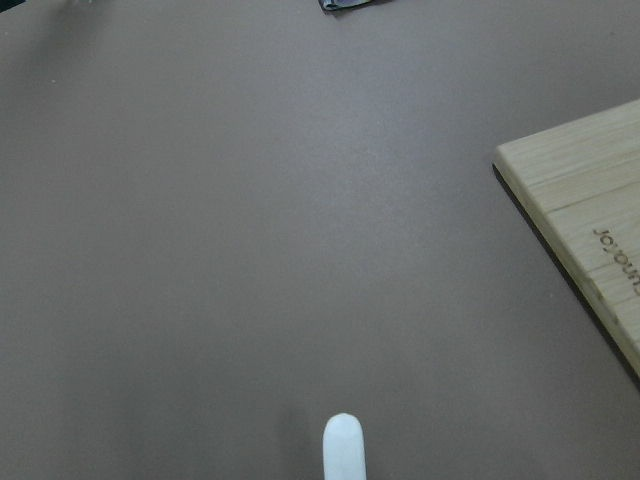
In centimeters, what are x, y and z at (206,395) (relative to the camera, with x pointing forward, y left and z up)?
(28.1, 7.0, -9.5)

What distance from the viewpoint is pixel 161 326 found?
1.010 feet

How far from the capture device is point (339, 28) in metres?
0.444

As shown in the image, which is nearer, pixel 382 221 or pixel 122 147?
pixel 382 221

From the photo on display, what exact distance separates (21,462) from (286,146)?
0.277 m

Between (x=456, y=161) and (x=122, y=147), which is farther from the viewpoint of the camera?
(x=122, y=147)

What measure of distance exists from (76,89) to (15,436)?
12.46 inches

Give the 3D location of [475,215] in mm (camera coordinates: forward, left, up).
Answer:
(322, -107, 16)

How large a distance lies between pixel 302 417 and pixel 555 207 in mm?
207

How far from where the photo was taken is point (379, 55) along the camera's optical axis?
0.418m

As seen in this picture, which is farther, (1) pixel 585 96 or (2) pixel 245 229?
(1) pixel 585 96

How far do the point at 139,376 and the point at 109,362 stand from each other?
24mm

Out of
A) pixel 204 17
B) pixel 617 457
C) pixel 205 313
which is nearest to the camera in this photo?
pixel 617 457

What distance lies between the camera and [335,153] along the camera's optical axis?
14.40 inches

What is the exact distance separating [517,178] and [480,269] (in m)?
0.071

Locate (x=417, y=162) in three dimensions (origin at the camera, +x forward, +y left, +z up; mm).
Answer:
(351, -73, 58)

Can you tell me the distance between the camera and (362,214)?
0.333 metres

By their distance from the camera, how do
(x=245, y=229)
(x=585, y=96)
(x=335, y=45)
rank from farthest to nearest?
(x=335, y=45) → (x=585, y=96) → (x=245, y=229)

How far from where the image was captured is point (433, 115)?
37.3 cm

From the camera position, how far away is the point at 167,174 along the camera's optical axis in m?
0.376

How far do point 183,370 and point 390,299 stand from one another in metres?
0.138

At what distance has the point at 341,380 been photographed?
0.275m

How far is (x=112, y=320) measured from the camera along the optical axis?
31.5cm
